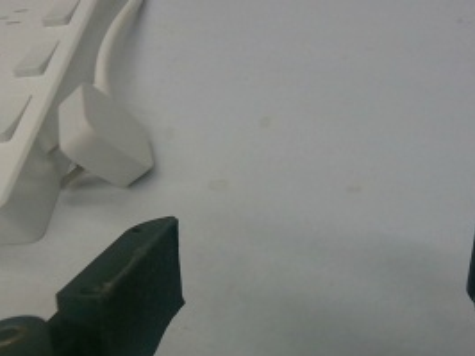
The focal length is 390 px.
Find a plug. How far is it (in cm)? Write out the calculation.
Pixel: (104, 144)
Edges: (61, 103), (143, 173)
Span in pixels = sqrt((143 - 61)^2 + (173 - 103)^2) = 108 px
True span: about 4.3 cm
Distance from the camera = focal length * true span / span in pixels = 390 * 4.3 / 108 = 15.5 cm
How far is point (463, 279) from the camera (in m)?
0.142
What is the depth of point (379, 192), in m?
0.166
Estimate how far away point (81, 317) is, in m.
0.065
